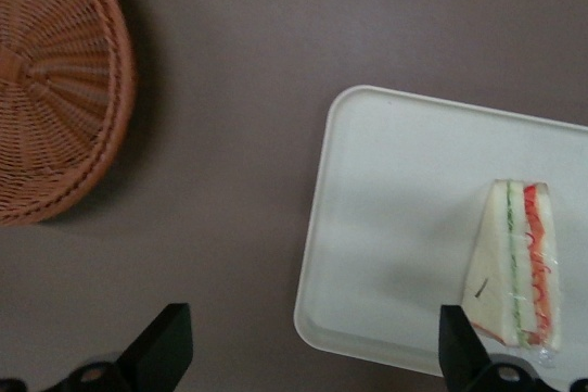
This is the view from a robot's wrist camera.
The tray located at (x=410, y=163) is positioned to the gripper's right.
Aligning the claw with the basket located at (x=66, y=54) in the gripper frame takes 253 mm left and 125 mm up.
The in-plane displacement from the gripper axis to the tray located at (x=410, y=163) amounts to 70 mm right and 24 mm up.
